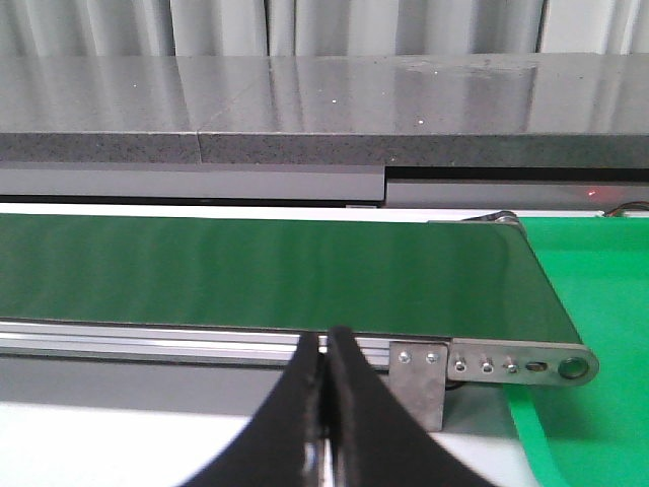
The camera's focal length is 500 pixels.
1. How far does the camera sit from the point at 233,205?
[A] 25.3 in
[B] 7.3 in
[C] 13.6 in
[A]
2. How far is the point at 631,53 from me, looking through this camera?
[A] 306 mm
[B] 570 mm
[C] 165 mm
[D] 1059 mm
[D]
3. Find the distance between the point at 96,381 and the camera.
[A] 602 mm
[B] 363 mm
[B]
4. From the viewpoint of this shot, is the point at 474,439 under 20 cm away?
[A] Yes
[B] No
[B]
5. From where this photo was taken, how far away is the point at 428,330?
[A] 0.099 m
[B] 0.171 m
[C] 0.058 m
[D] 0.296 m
[D]
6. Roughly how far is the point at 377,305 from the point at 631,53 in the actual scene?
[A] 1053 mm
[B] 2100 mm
[A]
